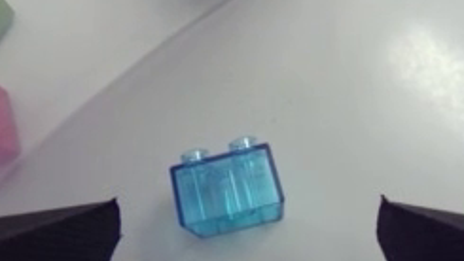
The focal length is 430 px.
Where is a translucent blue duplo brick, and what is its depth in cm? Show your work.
Position in the image: (232, 190)
Opposite edges: (175, 200), (276, 176)
Apparent span = sqrt((276 - 175)**2 + (200 - 176)**2) = 104 px
Real span ~ 3.1 cm
Distance = focal length * real span / apparent span = 430 * 3.1 / 104 = 12.8 cm
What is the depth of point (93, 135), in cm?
16.8
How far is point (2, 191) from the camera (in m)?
0.160
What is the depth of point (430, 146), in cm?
15.6
